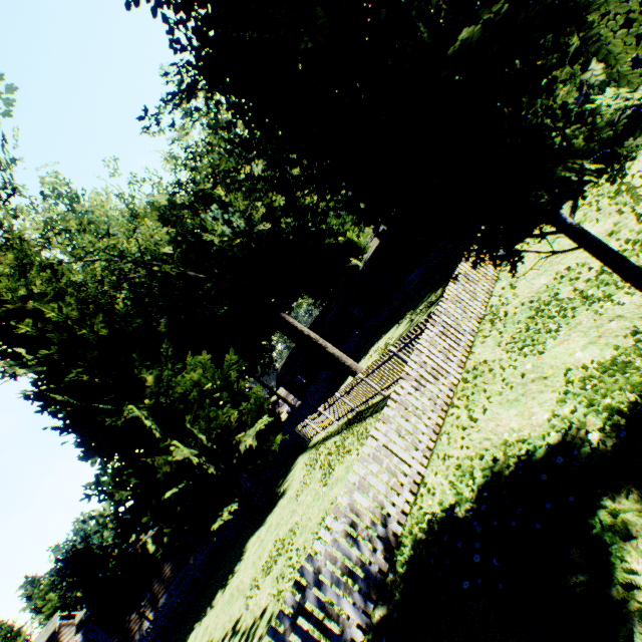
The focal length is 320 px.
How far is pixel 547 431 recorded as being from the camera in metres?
4.32

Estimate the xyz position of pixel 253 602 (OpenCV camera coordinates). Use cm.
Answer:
(-208, 864, 985)

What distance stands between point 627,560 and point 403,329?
53.2ft

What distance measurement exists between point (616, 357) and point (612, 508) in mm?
1997

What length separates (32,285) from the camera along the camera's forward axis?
58.0ft

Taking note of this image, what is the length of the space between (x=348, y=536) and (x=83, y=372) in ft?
53.6

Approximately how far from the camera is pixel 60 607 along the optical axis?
1916cm

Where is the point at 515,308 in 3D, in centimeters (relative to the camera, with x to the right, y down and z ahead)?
(463, -30, 766)

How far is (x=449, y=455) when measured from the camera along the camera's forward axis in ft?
19.2

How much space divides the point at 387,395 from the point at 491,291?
519 cm

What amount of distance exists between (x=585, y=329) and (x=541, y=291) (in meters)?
2.38

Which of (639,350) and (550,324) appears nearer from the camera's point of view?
(639,350)

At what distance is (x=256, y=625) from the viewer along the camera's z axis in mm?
8461

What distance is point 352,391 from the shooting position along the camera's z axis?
13.9 meters

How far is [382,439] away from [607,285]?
15.2 ft

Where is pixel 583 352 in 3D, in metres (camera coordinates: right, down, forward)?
(3.86, 0.47, 4.73)

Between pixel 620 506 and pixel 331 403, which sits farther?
pixel 331 403

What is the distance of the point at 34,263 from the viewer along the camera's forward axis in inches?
754

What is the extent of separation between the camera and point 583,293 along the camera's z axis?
5.58m

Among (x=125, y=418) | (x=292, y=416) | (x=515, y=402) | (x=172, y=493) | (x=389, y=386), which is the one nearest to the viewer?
(x=515, y=402)

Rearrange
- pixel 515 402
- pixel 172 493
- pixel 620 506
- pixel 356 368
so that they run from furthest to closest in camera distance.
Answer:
pixel 356 368, pixel 172 493, pixel 515 402, pixel 620 506

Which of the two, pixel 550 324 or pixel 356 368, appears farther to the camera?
pixel 356 368

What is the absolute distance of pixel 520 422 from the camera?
16.1ft
